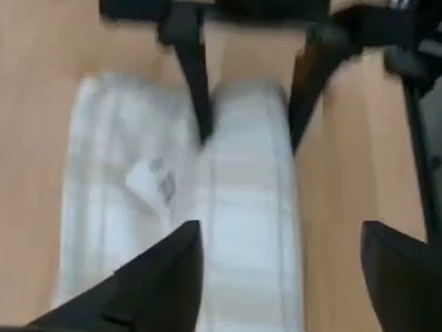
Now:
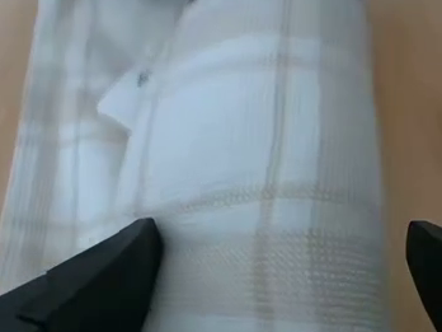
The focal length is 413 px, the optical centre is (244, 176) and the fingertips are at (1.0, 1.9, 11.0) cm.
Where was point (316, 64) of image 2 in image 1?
[290, 214]
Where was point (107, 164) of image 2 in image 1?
[130, 225]
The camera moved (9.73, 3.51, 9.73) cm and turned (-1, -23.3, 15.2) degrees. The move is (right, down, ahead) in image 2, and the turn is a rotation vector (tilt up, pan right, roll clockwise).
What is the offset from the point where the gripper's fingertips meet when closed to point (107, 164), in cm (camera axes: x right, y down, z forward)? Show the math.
Same point in image 1: (130, 225)
Lens distortion: small
Corrected for the turn = (130, 225) rotated by (1, 23.3, -15.2) degrees = (315, 222)
Parallax in x = 315 − 107 = 208 px
Pixels from centre = 315 − 244 = 71 px
Depth = (focal length × move right − pixels from centre × move ahead) ÷ parallax = (413 × 9.73 − 71 × 9.73) ÷ 208 = (4018.49 − 690.83) ÷ 208 = 3327.66 ÷ 208 = 16.0 cm
Right of the camera = (x − centre x) × depth ÷ focal length = (107 − 244) × 16.0 ÷ 413 = -5.3 cm
Down from the camera = (y − centre y) × depth ÷ focal length = (164 − 176) × 16.0 ÷ 413 = -0.5 cm
From the fingertips = (right, down, depth) − fingertips = (-5.3, -0.5, 16.0) − (1.0, 1.9, 11.0) = (-6.3, -2.4, 5.0) cm
Between the fingers? no
